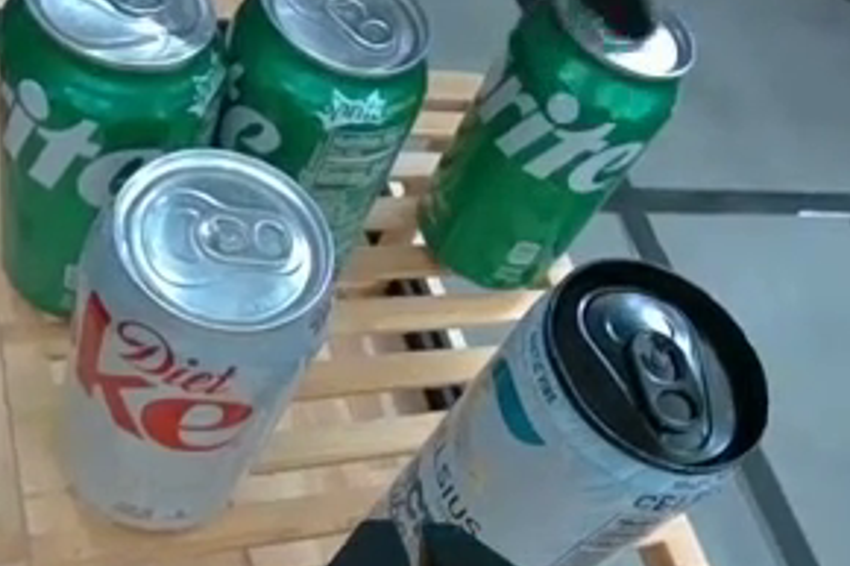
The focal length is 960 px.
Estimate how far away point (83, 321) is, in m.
0.238
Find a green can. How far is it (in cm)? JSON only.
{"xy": [106, 54], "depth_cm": 24.8}
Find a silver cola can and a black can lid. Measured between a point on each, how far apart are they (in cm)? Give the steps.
Silver cola can: at (206, 268), depth ~ 22.5 cm
Black can lid: at (655, 359), depth ~ 20.5 cm
Difference in the image plane ~ 10.2 cm
Depth difference = 22.5 - 20.5 = 2.0 cm
Distance = sqrt(difference in the image plane**2 + depth difference**2) = sqrt(10.2**2 + 2.0**2) = 10.4 cm
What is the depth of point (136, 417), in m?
0.248
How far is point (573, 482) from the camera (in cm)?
20.2
